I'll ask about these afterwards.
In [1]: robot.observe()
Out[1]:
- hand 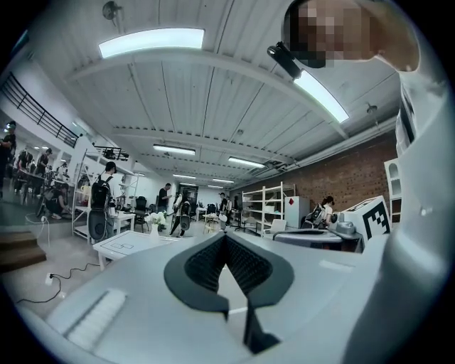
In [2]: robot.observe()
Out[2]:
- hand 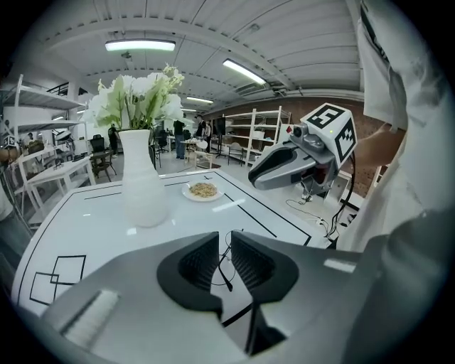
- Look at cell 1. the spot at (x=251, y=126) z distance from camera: 2.24 m.
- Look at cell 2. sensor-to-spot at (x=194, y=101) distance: 4.35 m.
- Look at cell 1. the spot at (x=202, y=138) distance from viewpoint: 2.75 m.
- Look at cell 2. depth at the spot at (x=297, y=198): 2.03 m.
